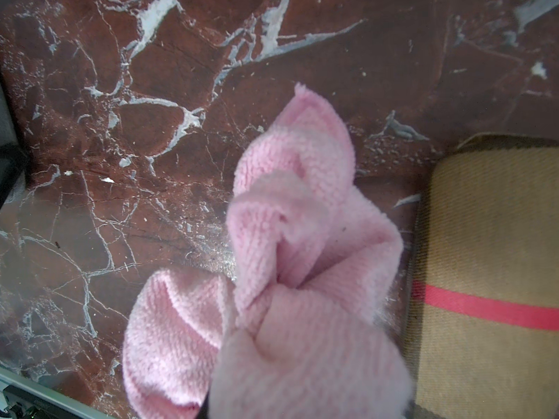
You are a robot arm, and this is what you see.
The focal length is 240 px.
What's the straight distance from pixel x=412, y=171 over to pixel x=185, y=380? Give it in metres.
0.145 m.
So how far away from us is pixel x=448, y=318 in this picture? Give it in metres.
0.119 m.
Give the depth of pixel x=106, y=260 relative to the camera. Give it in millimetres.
220 mm.
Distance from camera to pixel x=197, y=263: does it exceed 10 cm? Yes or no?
Yes.
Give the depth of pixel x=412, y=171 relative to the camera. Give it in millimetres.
138 mm.
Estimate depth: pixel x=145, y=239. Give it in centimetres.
20.1 cm.
